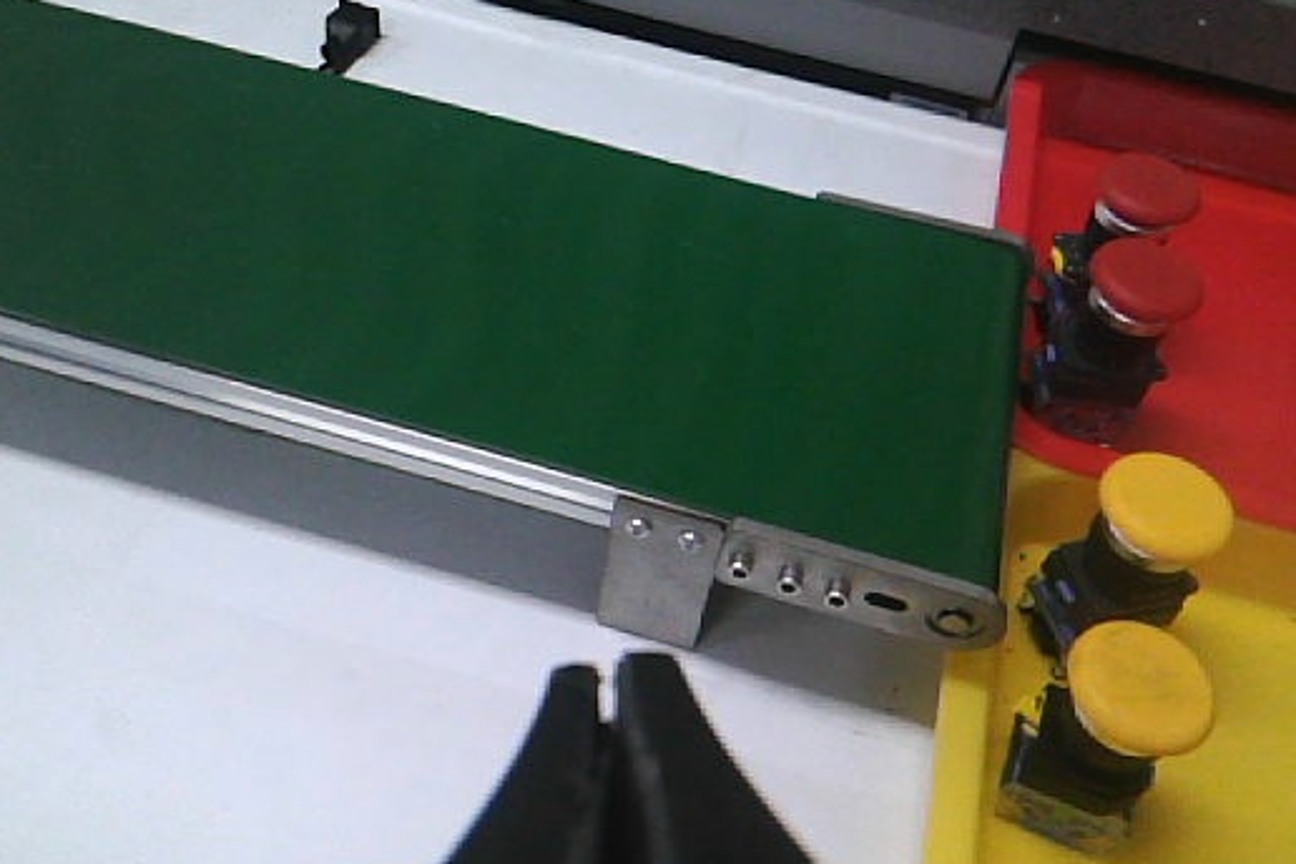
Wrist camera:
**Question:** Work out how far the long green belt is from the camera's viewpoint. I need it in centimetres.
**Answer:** 39.2

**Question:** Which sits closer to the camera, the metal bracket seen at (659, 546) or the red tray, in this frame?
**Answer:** metal bracket

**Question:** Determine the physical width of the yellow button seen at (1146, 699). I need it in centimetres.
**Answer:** 3.5

